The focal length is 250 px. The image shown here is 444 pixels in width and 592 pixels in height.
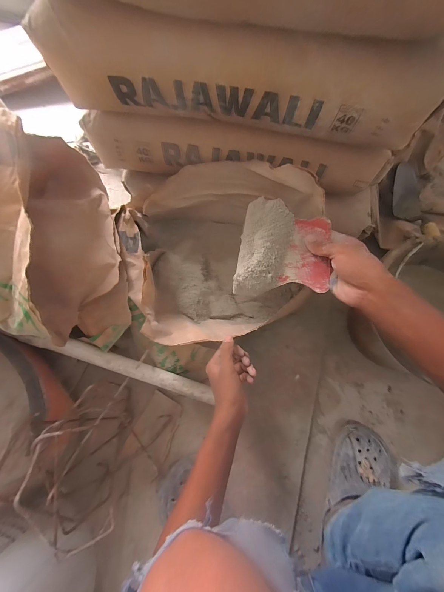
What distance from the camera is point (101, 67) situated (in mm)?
364

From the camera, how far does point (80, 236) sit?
449 millimetres

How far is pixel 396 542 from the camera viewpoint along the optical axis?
0.236 meters

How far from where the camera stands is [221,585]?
0.145m

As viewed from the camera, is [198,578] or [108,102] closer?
[198,578]

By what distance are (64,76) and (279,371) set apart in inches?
26.22

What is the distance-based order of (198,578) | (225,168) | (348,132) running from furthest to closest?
(225,168)
(348,132)
(198,578)

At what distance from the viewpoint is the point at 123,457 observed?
0.504 m

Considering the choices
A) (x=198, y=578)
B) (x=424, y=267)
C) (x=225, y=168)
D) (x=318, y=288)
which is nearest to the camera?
(x=198, y=578)

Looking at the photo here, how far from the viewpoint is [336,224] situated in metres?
0.610

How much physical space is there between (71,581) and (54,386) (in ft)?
0.959

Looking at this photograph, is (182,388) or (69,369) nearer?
(182,388)

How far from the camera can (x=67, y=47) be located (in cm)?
35.6

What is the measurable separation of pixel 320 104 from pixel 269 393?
1.779 ft

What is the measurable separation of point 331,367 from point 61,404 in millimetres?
573

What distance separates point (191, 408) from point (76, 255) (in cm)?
38.2

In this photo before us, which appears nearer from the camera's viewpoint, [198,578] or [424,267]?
[198,578]

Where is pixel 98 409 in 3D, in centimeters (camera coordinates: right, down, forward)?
(-22.6, 20.7, 46.4)

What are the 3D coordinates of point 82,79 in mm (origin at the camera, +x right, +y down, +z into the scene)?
(-212, -329, 385)

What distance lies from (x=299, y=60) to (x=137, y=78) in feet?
0.748

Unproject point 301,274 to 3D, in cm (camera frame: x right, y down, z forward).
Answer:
(11.7, -3.1, 37.1)

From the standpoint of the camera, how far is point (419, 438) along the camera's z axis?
21.58 inches

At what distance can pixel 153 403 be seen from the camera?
534mm
